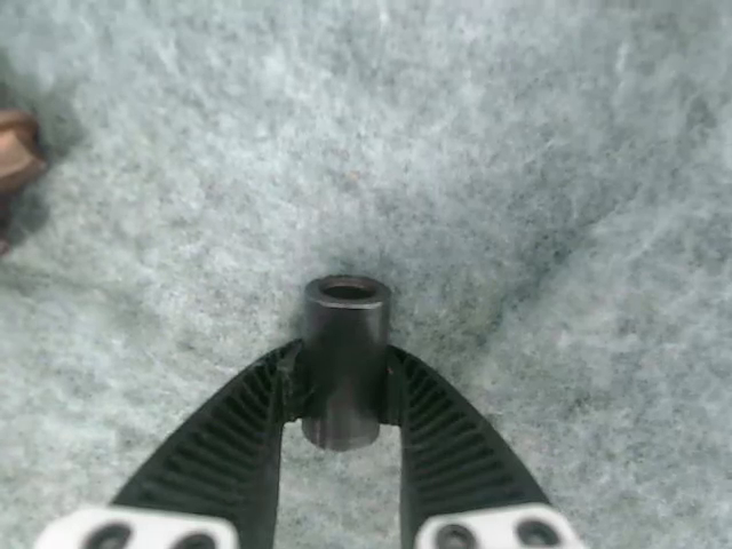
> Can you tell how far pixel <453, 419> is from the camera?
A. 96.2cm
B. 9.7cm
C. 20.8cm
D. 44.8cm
B
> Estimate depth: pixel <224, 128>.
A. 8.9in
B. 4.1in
B
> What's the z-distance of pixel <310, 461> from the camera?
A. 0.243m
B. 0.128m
B
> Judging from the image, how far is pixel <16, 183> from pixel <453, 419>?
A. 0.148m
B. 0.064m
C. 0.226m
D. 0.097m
D
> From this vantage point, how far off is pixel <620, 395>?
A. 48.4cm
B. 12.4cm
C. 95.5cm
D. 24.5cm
B
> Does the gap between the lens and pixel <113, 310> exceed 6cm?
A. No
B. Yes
B
